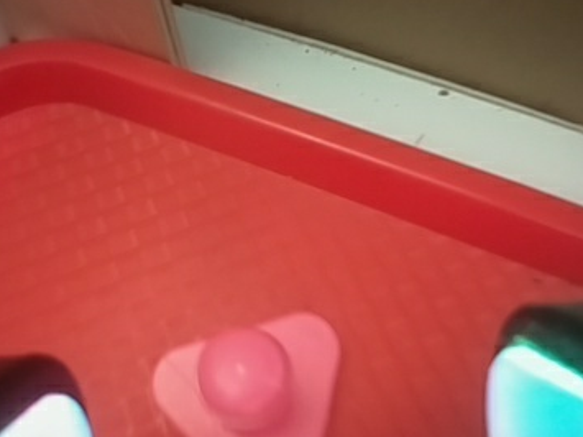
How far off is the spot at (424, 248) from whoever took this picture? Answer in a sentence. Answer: The spot at (424, 248) sits 6.6 inches from the camera.
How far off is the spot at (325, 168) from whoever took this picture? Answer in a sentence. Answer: The spot at (325, 168) sits 6.6 inches from the camera.
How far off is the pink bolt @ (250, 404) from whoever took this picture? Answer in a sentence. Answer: The pink bolt @ (250, 404) sits 4.0 inches from the camera.
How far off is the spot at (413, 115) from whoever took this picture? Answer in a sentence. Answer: The spot at (413, 115) sits 7.6 inches from the camera.
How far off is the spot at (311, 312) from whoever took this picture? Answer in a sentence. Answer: The spot at (311, 312) sits 6.3 inches from the camera.
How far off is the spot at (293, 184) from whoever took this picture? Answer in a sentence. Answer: The spot at (293, 184) sits 6.9 inches from the camera.
